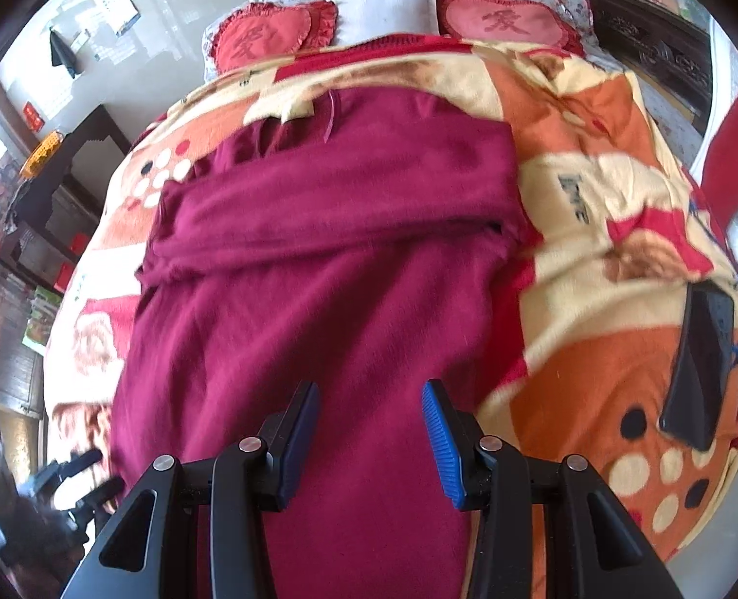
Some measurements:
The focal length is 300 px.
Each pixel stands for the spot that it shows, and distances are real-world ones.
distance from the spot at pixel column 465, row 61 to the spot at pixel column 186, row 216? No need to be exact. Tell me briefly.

I'd say 0.38 meters.

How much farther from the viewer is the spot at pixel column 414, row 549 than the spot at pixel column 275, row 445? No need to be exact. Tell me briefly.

0.05 meters more distance.

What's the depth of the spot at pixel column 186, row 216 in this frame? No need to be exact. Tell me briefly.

Maybe 0.27 meters.

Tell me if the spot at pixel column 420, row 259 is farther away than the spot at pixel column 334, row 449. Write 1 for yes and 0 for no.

1

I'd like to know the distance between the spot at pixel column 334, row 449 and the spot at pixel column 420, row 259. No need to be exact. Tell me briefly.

Best guess: 0.13 meters.

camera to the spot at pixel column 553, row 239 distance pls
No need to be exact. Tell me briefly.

Roughly 0.19 meters from the viewpoint.

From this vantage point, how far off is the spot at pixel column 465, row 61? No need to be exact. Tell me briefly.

It's about 0.28 meters away.

